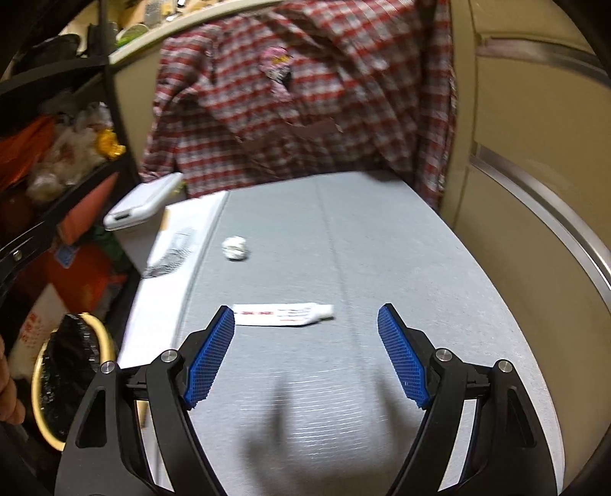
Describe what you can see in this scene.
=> A two-fingered gripper points at a grey surface where a white tube and a small crumpled white item lie. Behind them hangs a checked cloth, with a lidded bin near the back left and cluttered shelves along the left side. A bin lined with a dark bag stands at the lower left, and beige panels with metallic strips are on the right.
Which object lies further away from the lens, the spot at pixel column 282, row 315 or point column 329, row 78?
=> Point column 329, row 78.
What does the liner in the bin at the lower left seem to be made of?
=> Thin black plastic
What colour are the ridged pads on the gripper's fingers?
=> Blue
